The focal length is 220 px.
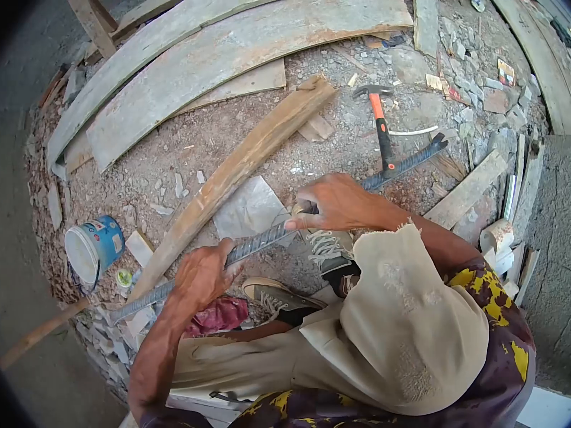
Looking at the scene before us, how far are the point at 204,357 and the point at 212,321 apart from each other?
31.8 centimetres

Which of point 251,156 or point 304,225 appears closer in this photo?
point 304,225

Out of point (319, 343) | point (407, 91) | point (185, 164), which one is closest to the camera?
point (319, 343)

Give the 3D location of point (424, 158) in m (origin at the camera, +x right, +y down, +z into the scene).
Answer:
(0.275, -0.113, 0.363)

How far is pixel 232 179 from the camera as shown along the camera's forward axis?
0.460 metres

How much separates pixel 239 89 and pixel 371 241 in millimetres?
446

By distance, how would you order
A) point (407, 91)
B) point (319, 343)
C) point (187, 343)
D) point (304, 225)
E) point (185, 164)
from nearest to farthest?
1. point (319, 343)
2. point (304, 225)
3. point (187, 343)
4. point (407, 91)
5. point (185, 164)

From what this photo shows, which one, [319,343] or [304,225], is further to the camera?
[304,225]

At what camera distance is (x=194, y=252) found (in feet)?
1.060

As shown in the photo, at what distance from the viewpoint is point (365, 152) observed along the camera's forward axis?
0.478m

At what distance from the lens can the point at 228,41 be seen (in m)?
0.370

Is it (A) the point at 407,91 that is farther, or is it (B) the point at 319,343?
(A) the point at 407,91

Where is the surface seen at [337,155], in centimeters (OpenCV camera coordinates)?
(11.9, -13.5, 48.8)

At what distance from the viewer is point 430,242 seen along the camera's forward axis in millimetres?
281

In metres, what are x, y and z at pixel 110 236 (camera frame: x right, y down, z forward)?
(-0.583, 0.072, 0.551)

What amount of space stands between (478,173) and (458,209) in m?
0.120

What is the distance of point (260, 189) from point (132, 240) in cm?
49.0

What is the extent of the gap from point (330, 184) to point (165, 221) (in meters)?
0.544

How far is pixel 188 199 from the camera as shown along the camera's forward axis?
0.578 meters

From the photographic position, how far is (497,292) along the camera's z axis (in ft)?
0.522

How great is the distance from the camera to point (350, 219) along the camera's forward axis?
0.306 meters

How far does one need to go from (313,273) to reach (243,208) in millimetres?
262

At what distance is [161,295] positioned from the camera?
0.334 meters
